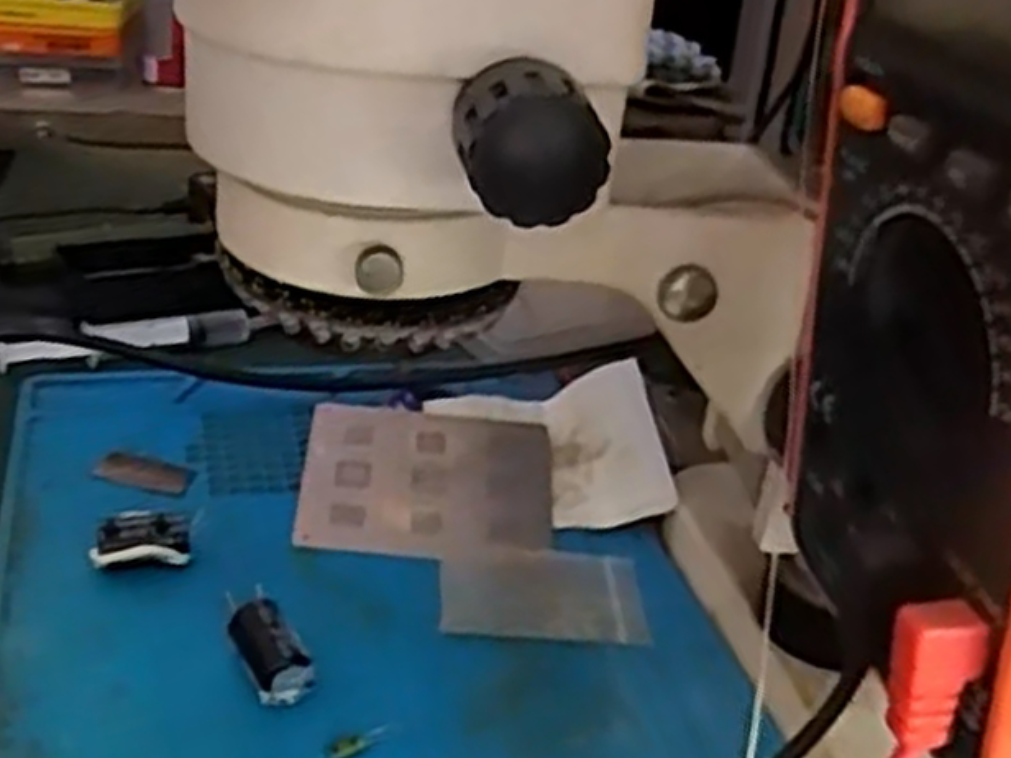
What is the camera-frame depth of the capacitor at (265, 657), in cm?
41.1
